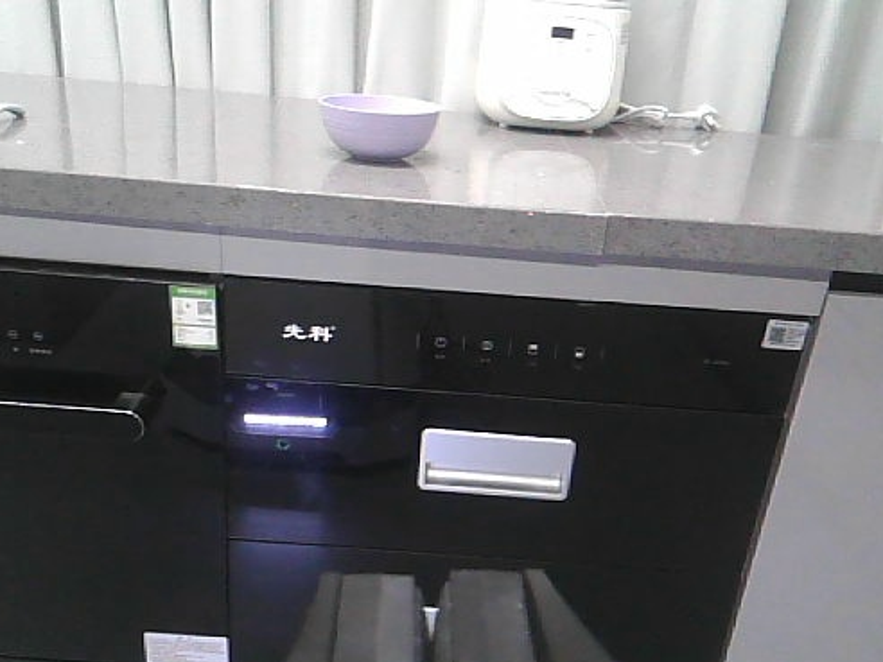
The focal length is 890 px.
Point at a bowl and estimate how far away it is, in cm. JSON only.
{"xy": [372, 126], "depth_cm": 93.1}
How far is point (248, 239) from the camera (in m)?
0.858
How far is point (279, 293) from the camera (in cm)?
88.1
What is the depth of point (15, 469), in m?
0.963
